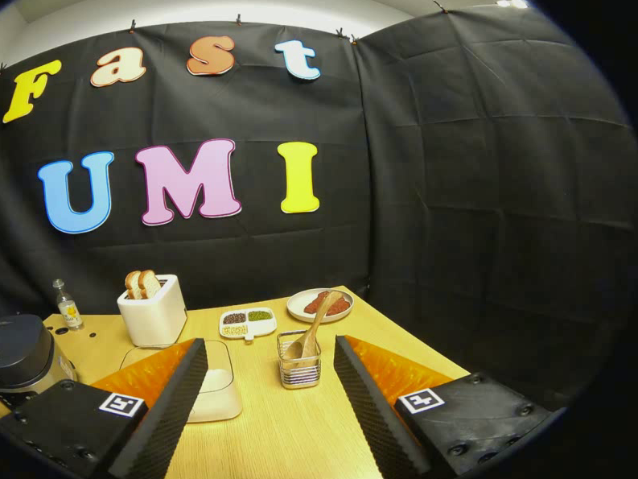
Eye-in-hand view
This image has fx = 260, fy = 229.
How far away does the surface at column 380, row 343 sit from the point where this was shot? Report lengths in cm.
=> About 54.8 cm
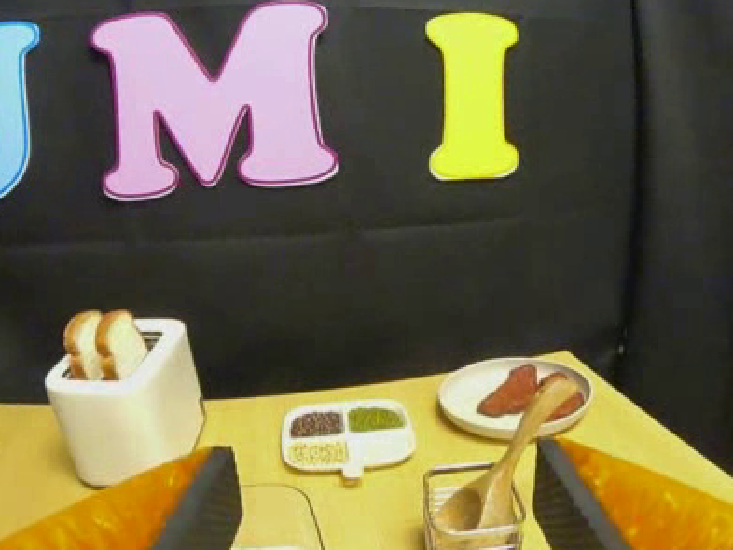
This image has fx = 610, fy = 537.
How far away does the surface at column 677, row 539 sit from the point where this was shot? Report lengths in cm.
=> About 8.9 cm
